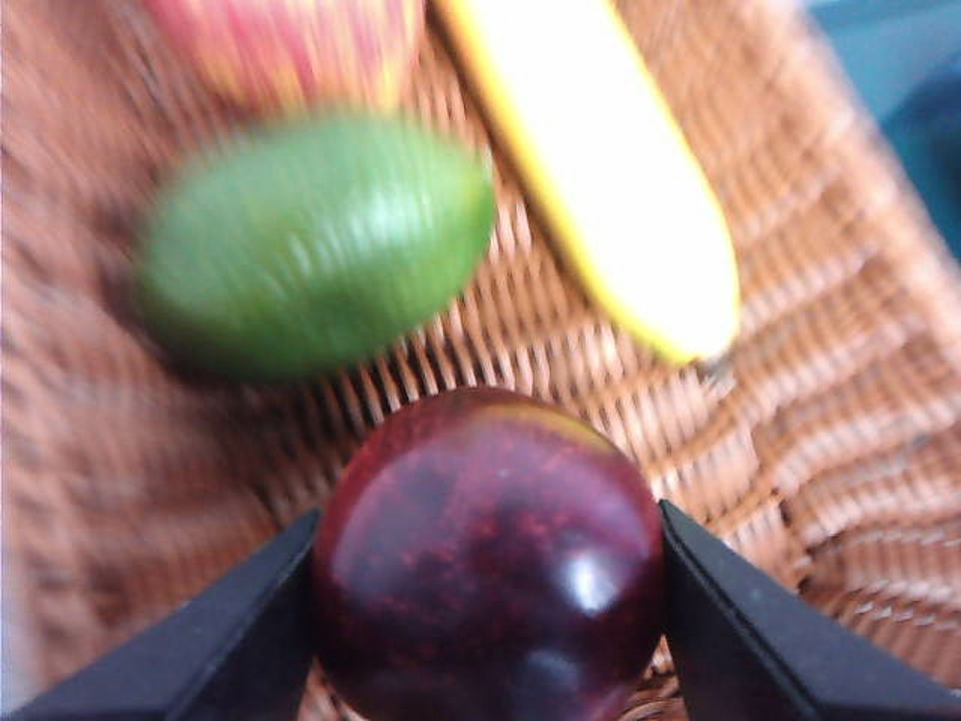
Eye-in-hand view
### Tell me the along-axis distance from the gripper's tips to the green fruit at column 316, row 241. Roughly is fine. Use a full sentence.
The forward offset of the green fruit at column 316, row 241 from the gripper's fingertips along the tool axis is 0.03 metres.

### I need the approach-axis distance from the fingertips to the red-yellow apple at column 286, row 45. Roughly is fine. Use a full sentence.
Along where the gripper points, the separation between its tips and the red-yellow apple at column 286, row 45 is 0.06 metres.

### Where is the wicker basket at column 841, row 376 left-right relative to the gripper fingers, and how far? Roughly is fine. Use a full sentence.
Relative to the jaws, the side-to-side position of the wicker basket at column 841, row 376 is 0.09 metres right.

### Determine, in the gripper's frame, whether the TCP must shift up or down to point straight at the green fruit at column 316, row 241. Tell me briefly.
Move up.

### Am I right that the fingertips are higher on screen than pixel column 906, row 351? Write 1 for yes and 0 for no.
0.

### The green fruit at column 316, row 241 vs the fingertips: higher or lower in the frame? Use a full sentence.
In the frame, the green fruit at column 316, row 241 appears higher than the fingertips.

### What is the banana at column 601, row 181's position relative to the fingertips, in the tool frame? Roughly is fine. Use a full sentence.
Relative to the gripper's fingertips, the banana at column 601, row 181 is positioned 0.03 metres right, 0.05 metres up and 0.07 metres forward.

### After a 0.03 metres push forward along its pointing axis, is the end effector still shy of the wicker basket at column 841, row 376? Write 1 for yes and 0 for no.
1

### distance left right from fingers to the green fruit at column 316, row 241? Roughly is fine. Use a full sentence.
I need to move sideways to line up with the green fruit at column 316, row 241, and the move is 0.04 metres left.

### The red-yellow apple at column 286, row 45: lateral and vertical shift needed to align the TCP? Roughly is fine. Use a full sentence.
Before approaching the red-yellow apple at column 286, row 45, the arm must first move 0.05 metres left and 0.08 metres up.

